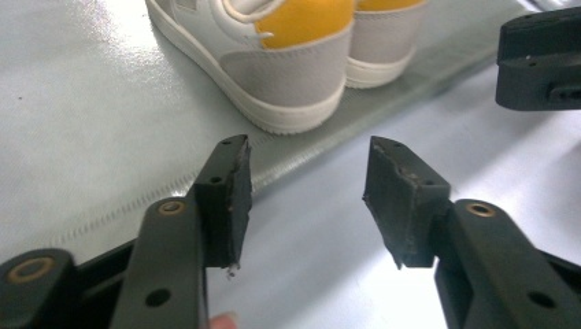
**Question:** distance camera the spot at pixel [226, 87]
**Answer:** ~157 mm.

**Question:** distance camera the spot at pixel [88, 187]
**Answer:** ~136 mm.

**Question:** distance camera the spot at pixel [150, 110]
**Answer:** ~159 mm.

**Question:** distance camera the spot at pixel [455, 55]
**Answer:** ~217 mm.

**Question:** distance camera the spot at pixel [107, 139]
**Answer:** ~148 mm.

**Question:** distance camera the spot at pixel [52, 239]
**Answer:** ~124 mm.

